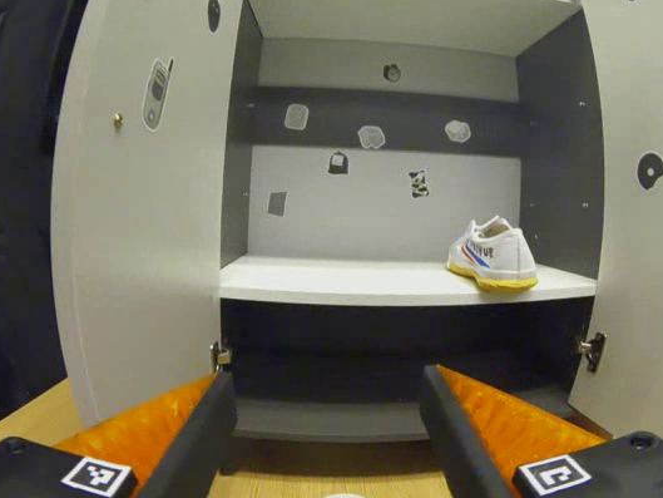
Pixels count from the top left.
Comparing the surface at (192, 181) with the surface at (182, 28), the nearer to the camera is the surface at (182, 28).
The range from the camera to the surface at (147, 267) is 9.5 inches.
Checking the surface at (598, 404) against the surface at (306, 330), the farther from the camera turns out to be the surface at (306, 330).
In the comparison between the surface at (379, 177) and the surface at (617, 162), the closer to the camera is the surface at (617, 162).
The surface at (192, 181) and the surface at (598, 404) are 21.3 inches apart.
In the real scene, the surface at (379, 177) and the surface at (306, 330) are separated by 13.3 inches, point to point.
